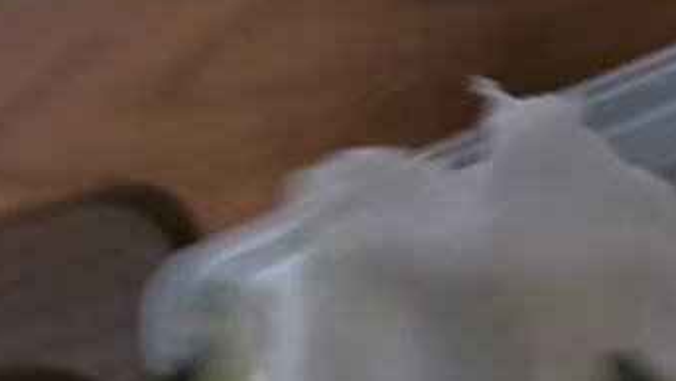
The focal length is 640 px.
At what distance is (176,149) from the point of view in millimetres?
303

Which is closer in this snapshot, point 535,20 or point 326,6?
point 535,20

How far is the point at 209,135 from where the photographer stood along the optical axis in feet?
0.984

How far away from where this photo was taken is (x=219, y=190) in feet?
0.958

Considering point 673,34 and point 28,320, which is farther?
point 28,320

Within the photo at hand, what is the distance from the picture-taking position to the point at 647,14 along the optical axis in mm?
254

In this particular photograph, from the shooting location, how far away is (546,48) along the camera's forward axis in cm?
26.4

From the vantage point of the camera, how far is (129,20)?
12.88 inches

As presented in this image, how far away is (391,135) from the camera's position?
0.275 meters

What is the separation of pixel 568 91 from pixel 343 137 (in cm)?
9.7

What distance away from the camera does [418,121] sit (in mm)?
273

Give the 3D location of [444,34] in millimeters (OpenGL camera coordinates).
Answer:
(48, 69, -278)

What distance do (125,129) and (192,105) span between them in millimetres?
35

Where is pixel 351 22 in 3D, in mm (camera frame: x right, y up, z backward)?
(7, 77, -292)

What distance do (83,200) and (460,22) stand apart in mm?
191

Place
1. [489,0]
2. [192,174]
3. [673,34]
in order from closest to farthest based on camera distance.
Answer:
1. [673,34]
2. [489,0]
3. [192,174]

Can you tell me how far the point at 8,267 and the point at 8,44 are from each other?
12.0 centimetres

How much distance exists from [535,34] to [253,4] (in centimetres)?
13.4

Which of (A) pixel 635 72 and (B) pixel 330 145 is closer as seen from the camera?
(A) pixel 635 72

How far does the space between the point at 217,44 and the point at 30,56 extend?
4.12 inches

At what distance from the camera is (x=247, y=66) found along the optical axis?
303 millimetres

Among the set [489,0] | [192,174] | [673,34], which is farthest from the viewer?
[192,174]

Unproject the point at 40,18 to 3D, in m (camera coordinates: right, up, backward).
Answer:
(-0.154, 0.090, -0.343)
